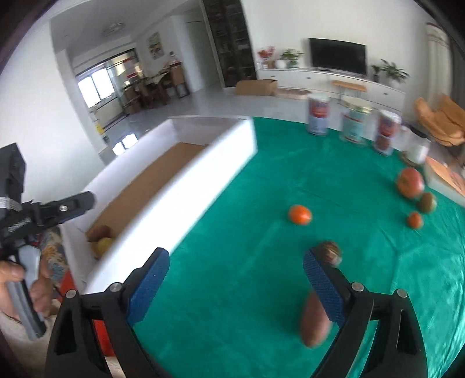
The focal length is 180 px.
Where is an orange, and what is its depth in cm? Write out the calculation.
Location: (300, 214)
Edges: (300, 204), (300, 225)
Size in the image = 225 - 204 = 21 px
Actual size ≈ 3.3 cm
Depth = focal length * actual size / size in the image = 180 * 3.3 / 21 = 28.3 cm
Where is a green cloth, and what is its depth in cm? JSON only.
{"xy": [261, 189], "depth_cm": 34.8}
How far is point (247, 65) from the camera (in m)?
2.465
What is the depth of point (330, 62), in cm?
177.1
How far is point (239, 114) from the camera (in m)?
2.100
